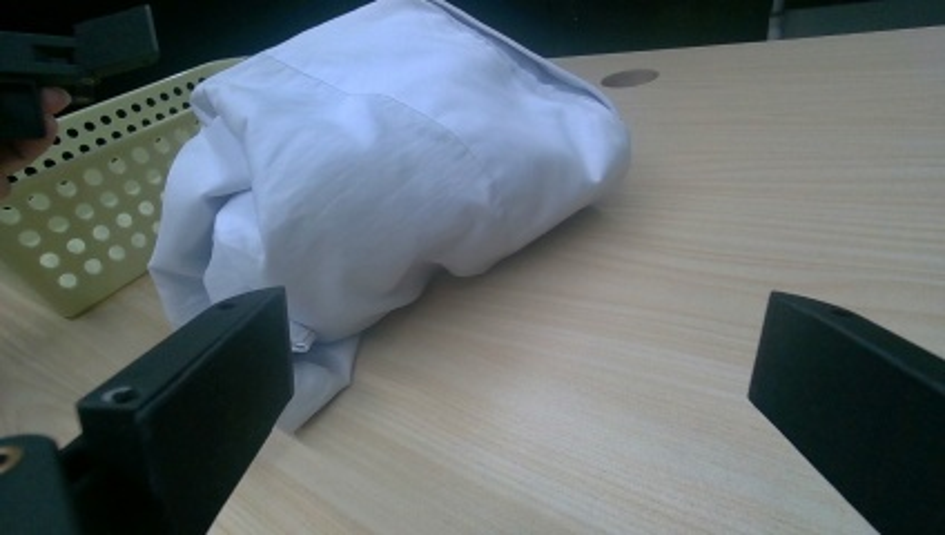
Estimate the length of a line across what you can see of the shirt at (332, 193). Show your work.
Actual size ≈ 20.1 cm
Edges: (168, 317), (524, 49)
Size in the image = √((524 − 168)² + (317 − 49)²) = 446 px
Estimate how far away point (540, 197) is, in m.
0.211
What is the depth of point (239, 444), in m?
0.072
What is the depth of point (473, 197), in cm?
19.1
